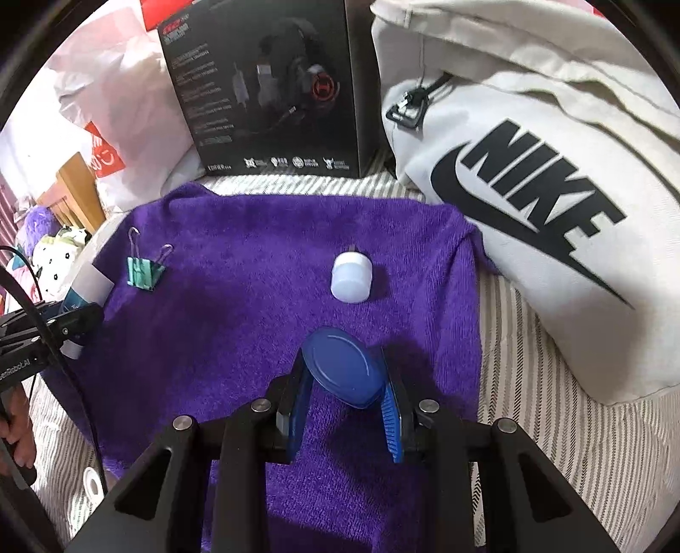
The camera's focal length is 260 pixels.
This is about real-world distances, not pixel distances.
What is the distance between point x=135, y=167 and point x=245, y=265, measured point to point? Tell me briefly.
Estimated: 231 mm.

I'd like the distance from the camera to point x=245, y=265. Tell me briefly.
182 mm, roughly.

Which is nearer in depth, point x=135, y=167 or point x=331, y=204? Tell me briefly.
Should be point x=331, y=204.

How far apart, point to point, are point x=183, y=168 and point x=322, y=434? Tell me briefly.
346 mm or so.

Please compare point x=322, y=434 and point x=183, y=168 and say which is nearer to the camera. Tell me briefly.
It's point x=322, y=434.

Point x=364, y=463 is how far from the camera? Tell me briefly.
Estimated at 104 mm.

